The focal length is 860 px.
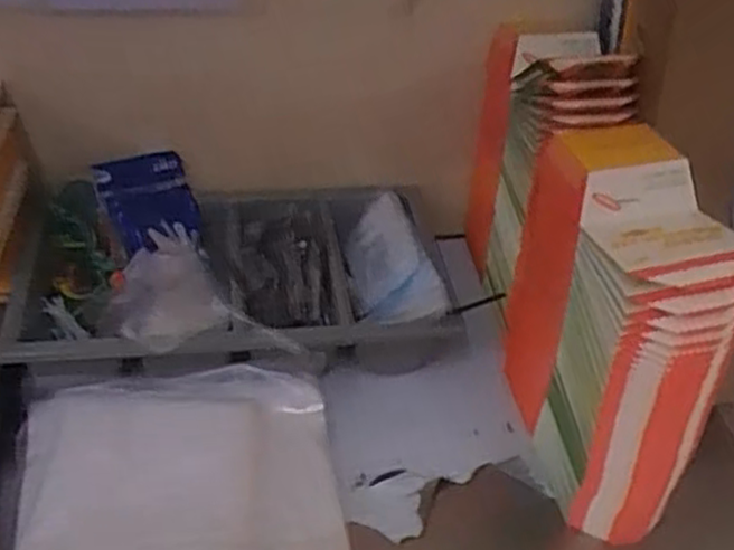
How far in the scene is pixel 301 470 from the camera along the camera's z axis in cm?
84.1

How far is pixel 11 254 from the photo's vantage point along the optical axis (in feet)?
3.368

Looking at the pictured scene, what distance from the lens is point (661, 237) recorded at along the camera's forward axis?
2.254 feet

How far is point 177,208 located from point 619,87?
0.565 m

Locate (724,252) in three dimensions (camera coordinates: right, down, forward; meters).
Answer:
(0.271, -0.017, 0.651)

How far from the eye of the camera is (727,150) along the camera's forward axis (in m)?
0.865

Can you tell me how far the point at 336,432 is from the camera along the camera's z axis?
0.985 metres

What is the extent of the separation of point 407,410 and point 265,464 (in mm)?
207

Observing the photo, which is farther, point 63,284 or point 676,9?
point 63,284

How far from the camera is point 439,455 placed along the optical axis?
0.967 metres

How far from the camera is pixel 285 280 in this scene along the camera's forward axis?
103.4 cm

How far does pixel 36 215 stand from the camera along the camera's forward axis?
102.8 cm

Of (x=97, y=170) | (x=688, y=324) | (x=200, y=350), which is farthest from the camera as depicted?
(x=97, y=170)

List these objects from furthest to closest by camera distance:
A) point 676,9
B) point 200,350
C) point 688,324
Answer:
1. point 200,350
2. point 676,9
3. point 688,324

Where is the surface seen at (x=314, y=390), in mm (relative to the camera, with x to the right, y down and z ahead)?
(-57, 128, 943)

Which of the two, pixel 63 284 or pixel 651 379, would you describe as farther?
pixel 63 284

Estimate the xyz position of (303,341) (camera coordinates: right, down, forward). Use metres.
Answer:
(-0.069, 0.073, 0.937)

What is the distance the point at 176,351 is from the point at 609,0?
1.974 ft

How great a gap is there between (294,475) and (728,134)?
54.8 cm

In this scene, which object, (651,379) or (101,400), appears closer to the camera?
(651,379)

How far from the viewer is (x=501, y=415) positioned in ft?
3.172

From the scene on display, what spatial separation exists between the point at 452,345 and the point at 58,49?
1.980 ft

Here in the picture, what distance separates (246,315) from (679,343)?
1.542ft
